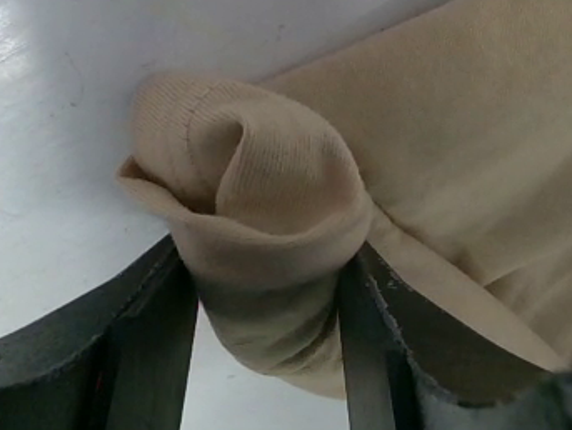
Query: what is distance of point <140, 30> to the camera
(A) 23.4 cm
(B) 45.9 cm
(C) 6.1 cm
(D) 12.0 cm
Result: D
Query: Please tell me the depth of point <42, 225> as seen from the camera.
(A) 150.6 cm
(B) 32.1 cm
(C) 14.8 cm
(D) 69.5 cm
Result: C
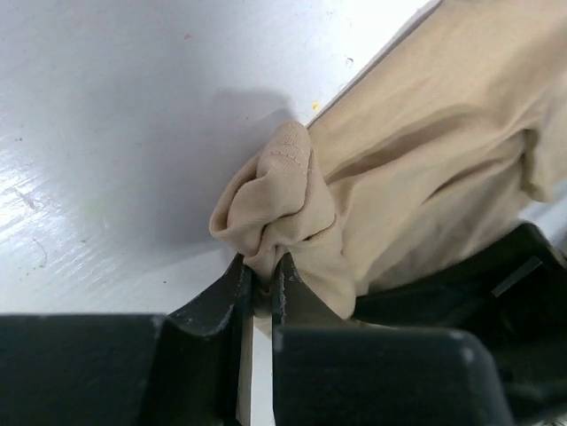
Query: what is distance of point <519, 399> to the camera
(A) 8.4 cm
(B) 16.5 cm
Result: B
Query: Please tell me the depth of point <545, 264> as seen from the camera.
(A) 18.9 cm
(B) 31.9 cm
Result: A
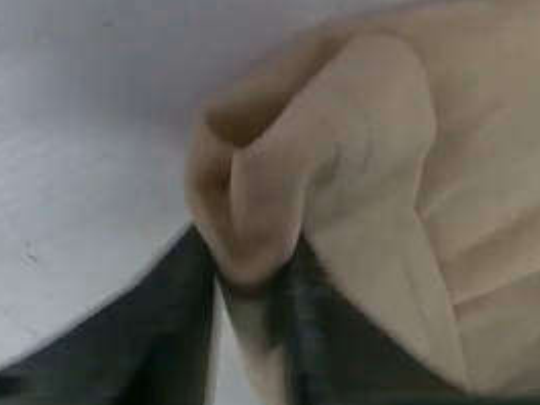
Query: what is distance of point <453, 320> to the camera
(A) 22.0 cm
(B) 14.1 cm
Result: A
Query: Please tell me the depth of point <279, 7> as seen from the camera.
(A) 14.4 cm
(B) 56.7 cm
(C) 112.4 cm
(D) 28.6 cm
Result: A
